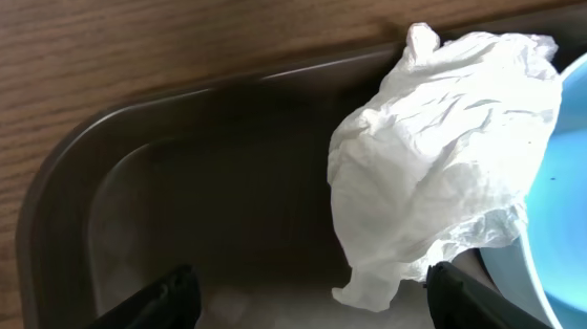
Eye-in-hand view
Guess how far the surface at (147, 184) is from the lens. Give it in inches.
=> ~5.4 inches
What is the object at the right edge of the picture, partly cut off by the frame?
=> A light-blue bowl
What is the distance between the camera and the crumpled white tissue at (445, 160), in inches?
=> ~3.7 inches
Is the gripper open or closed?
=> The gripper is open, with a wide gap between its two fingers.
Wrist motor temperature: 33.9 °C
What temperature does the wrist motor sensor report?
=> The wrist motor sensor reports 33.9 °C.
What's the range from the camera to the dark brown serving tray at (68, 202), in inches?
=> ~5.3 inches
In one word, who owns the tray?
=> Unknown
